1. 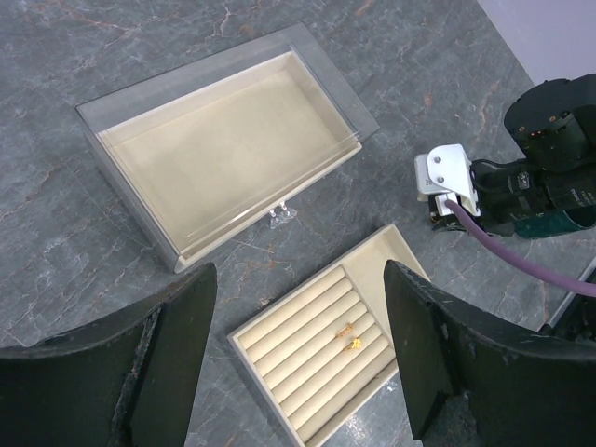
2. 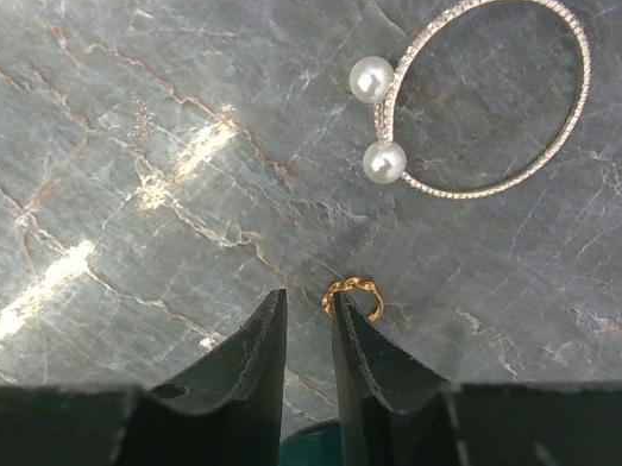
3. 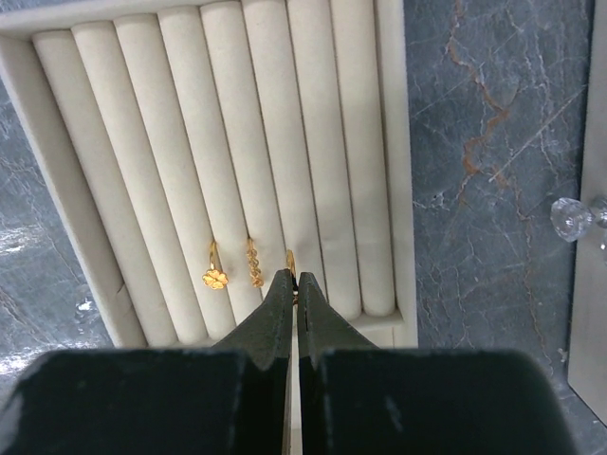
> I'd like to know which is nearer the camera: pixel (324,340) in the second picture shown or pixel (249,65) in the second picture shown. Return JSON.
{"answer": "pixel (249,65) in the second picture shown"}
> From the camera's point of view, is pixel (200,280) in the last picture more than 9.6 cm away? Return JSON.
{"answer": true}
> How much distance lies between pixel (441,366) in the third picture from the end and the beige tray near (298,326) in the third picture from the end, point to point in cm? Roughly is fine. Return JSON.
{"answer_cm": 30}
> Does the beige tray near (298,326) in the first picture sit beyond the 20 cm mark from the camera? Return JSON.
{"answer": true}
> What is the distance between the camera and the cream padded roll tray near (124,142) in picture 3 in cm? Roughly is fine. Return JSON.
{"answer_cm": 14}
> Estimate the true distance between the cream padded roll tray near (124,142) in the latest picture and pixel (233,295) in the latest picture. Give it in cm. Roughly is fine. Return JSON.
{"answer_cm": 8}
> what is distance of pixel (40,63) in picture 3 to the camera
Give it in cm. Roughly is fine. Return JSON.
{"answer_cm": 13}
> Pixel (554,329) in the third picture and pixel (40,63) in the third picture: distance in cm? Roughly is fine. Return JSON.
{"answer_cm": 27}
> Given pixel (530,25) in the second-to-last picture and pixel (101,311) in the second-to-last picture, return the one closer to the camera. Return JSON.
{"answer": "pixel (530,25) in the second-to-last picture"}
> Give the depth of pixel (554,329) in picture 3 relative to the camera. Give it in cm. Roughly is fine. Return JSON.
{"answer_cm": 20}
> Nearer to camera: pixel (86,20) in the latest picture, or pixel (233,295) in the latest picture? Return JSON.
{"answer": "pixel (86,20) in the latest picture"}
